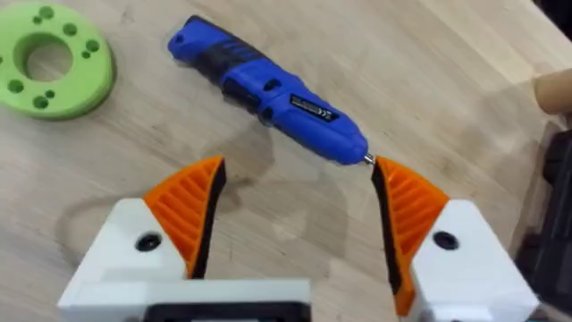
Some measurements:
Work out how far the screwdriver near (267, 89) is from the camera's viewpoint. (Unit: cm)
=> 16.3 centimetres
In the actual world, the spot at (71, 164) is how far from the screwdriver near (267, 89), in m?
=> 0.143 metres
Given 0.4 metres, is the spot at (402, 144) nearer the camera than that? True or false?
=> True
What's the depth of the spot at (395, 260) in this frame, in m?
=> 0.119 metres
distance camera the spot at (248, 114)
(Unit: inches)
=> 7.5 inches
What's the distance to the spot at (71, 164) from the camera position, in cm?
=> 21.1 centimetres
